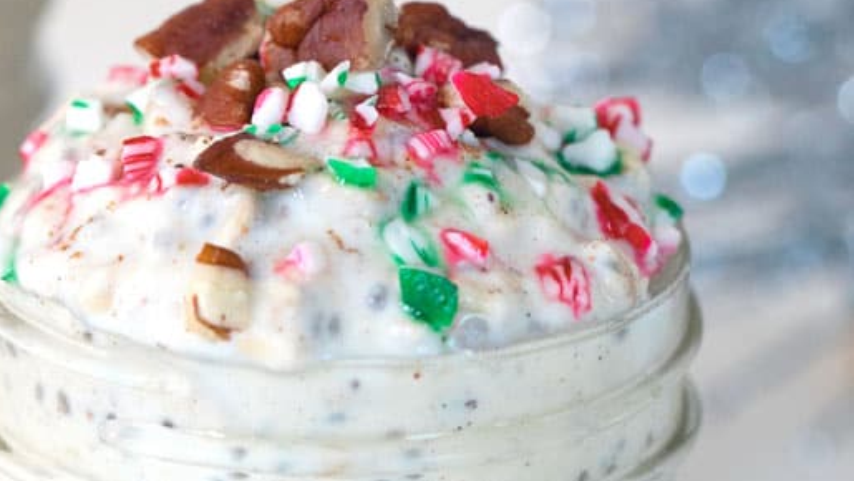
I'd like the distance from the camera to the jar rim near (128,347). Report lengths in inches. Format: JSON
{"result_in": 14.7}
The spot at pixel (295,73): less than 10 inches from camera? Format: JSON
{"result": false}
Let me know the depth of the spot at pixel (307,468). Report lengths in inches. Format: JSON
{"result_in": 14.7}
